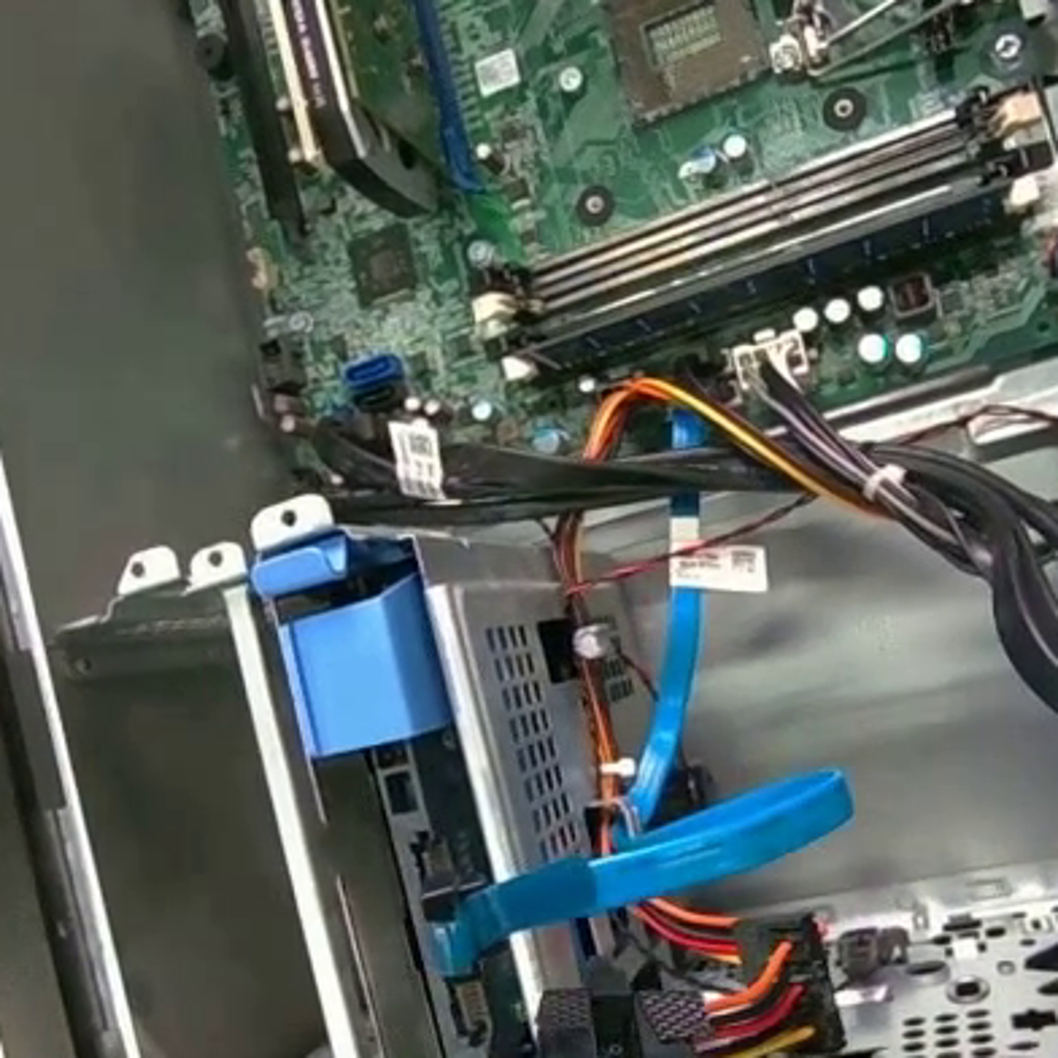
Operator: Should a person facing the camera turn left to look at the blue plastic latch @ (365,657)?
Robot: no
Operator: Suppose a robot drags the blue plastic latch a little to the left. Relative to the image, is that away from the centre or toward the centre?
Robot: away from the centre
